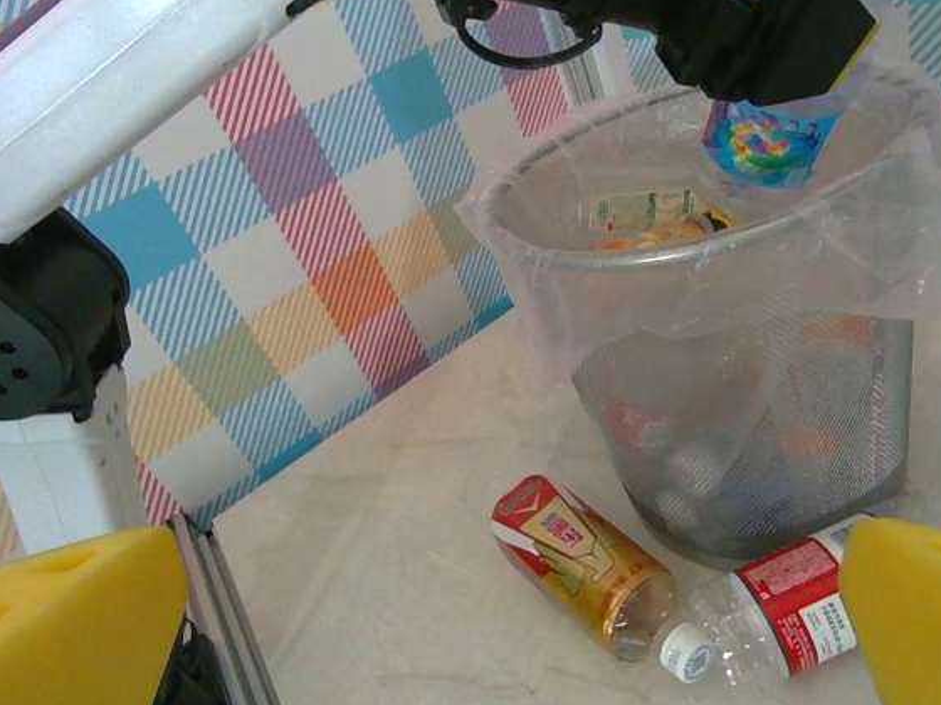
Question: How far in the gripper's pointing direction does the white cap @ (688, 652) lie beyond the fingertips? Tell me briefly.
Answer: 18.9 cm in the pointing direction.

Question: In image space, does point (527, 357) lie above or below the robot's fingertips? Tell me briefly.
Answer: In the photo, point (527, 357) is above the robot's fingertips.

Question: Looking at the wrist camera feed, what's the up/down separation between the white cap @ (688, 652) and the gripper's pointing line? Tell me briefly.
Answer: Target offset 27.8 cm down.

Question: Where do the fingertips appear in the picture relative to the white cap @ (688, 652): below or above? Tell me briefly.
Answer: The fingertips appear above the white cap @ (688, 652) in the picture.

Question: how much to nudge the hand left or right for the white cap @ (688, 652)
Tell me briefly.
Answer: From here, 10.8 cm to the right.

